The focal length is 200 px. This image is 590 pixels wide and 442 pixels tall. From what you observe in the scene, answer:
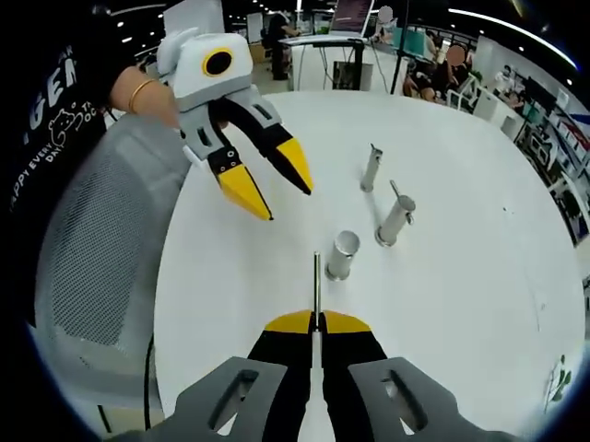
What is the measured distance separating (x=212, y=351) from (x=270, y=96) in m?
0.57

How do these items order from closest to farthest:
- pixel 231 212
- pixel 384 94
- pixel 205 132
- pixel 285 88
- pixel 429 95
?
pixel 205 132 → pixel 231 212 → pixel 384 94 → pixel 429 95 → pixel 285 88

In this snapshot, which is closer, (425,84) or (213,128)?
(213,128)

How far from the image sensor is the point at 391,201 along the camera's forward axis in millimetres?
243

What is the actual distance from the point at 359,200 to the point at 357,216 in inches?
1.04

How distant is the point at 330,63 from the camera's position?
54.67 inches

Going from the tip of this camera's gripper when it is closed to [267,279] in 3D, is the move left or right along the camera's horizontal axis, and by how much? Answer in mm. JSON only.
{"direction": "left", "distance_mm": 45}

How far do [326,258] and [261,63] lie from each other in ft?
17.36

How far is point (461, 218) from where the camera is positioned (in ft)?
0.75

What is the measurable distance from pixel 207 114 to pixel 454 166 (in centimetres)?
41.2

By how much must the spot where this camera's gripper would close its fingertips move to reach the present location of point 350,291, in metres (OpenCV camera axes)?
(0.038, 0.005, 0.058)

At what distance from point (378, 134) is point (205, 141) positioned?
0.32m

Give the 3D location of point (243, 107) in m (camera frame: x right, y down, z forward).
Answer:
(-0.059, -0.107, 0.148)

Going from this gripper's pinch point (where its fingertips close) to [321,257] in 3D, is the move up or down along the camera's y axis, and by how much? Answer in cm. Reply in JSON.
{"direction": "up", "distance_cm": 2.7}

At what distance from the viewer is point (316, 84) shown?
1622 millimetres

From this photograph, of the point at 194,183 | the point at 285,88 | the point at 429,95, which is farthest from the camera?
the point at 285,88

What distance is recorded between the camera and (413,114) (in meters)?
0.41

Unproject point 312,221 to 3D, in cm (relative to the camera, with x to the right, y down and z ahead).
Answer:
(0.6, -0.3, 22.8)

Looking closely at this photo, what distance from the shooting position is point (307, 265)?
199 millimetres

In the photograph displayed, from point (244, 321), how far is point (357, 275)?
12.3 centimetres

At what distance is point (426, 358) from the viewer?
137 mm

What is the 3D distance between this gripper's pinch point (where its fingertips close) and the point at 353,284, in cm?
7.4

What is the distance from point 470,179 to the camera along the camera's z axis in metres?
0.28

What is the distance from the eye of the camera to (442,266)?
19.1cm

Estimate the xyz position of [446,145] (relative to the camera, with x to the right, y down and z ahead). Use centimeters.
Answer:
(31.6, -18.1, 33.5)

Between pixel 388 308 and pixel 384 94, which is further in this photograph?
pixel 384 94

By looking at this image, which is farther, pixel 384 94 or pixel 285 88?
pixel 285 88
